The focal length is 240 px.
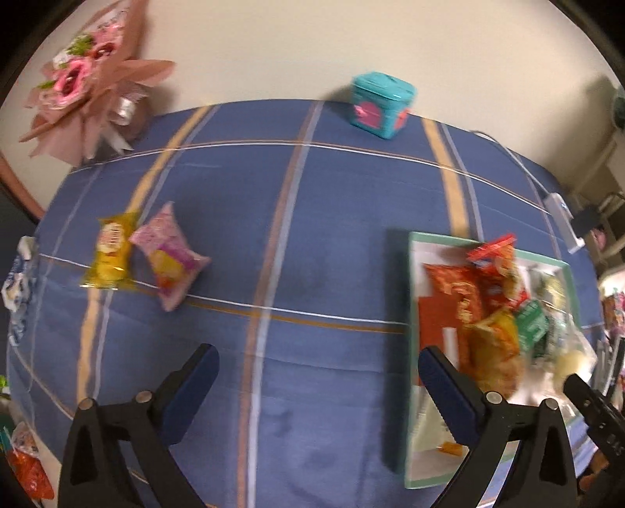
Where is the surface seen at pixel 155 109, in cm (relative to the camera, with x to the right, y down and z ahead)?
(-35.8, -37.0, 34.9)

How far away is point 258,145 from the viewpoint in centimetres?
29.6

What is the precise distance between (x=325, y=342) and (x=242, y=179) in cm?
21.3

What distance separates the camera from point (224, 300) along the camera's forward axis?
21.4 centimetres

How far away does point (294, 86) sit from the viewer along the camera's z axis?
335mm

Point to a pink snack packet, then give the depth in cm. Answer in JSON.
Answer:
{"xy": [167, 255], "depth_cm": 19.3}

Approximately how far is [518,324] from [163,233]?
0.370 m

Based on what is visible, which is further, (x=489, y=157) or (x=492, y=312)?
(x=489, y=157)

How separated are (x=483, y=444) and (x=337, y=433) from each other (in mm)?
159

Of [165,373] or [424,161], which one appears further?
[424,161]

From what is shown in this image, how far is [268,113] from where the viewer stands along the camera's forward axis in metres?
0.334

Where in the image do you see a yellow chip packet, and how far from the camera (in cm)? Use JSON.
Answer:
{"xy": [111, 254], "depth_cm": 18.3}

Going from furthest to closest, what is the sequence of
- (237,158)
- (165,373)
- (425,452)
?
1. (237,158)
2. (165,373)
3. (425,452)

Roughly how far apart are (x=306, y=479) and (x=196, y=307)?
0.189 metres

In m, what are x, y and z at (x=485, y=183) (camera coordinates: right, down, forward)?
(0.262, -0.140, 0.284)

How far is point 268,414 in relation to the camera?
0.176 meters

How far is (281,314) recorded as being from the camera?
0.691 feet

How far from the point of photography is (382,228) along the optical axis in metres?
0.245

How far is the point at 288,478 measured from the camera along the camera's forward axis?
0.152 meters

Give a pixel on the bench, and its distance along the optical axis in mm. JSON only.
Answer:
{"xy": [313, 218], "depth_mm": 248}
